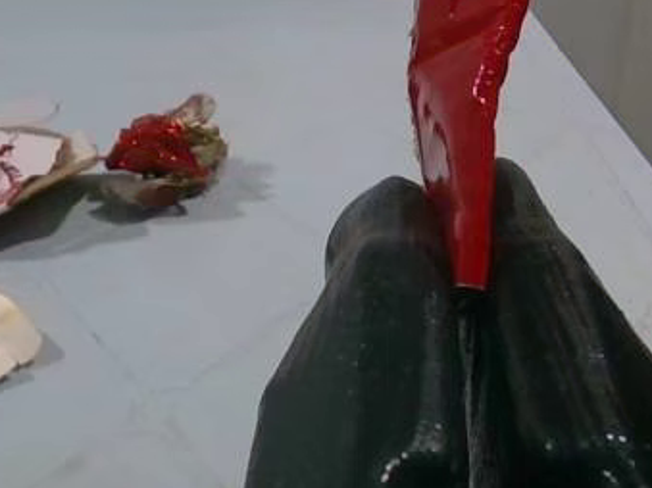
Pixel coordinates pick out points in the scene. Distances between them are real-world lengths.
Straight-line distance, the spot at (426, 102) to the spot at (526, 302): 28 millimeters.
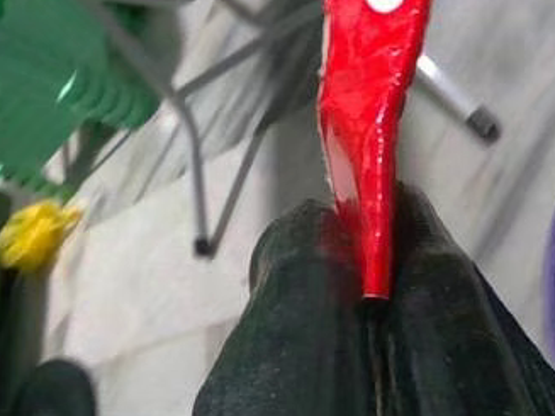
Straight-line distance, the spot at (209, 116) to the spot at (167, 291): 311 millimeters.
